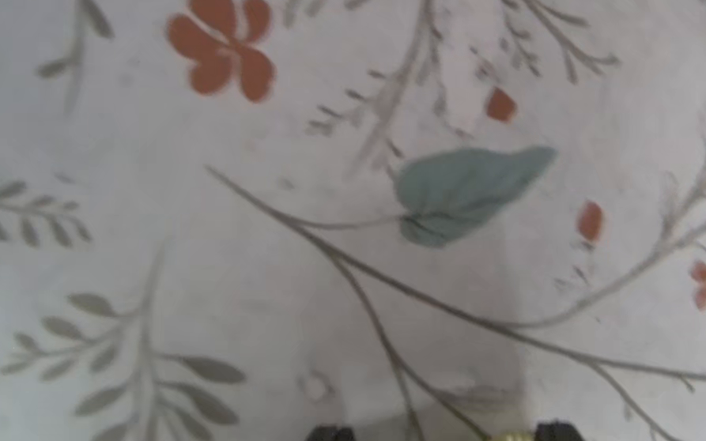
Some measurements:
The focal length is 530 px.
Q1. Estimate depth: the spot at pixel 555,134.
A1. 9.6cm

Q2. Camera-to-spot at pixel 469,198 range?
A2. 9.9cm

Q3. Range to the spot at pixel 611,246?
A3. 10.1cm

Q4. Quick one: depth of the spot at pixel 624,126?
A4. 9.5cm

